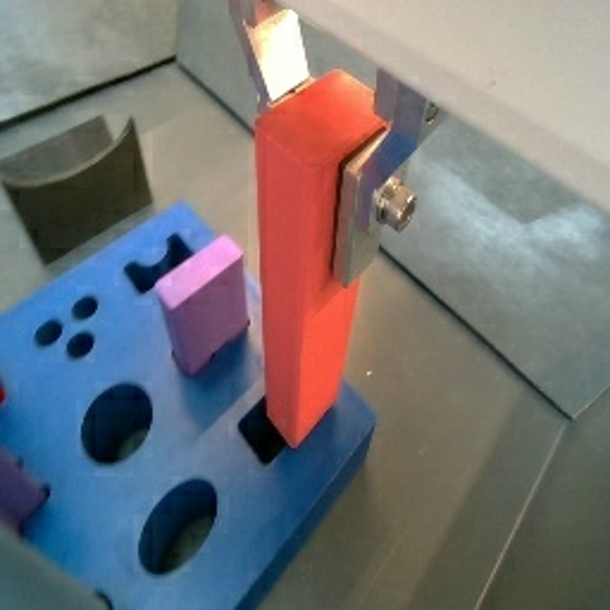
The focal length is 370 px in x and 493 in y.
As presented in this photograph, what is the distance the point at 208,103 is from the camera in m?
0.530

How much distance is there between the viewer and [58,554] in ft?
0.633

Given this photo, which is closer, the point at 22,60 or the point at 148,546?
the point at 148,546

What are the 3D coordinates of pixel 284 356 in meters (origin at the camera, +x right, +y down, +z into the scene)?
(-0.006, 0.017, 0.175)

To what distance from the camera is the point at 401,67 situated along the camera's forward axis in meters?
0.074

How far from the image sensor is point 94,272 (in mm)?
293

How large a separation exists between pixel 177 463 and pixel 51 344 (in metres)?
0.134

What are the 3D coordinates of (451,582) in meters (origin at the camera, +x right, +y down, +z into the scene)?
(0.098, 0.132, 0.236)

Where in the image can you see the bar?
[306,287]

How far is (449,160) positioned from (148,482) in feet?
1.072

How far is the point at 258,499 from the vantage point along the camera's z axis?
21.0 centimetres

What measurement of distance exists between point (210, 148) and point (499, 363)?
0.373 metres

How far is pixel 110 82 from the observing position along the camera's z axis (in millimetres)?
546

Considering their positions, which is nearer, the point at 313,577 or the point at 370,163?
the point at 370,163

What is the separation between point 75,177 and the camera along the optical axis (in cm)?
34.7

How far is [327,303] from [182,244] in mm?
199

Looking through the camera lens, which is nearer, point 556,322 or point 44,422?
point 44,422

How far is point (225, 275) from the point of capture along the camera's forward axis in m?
0.231
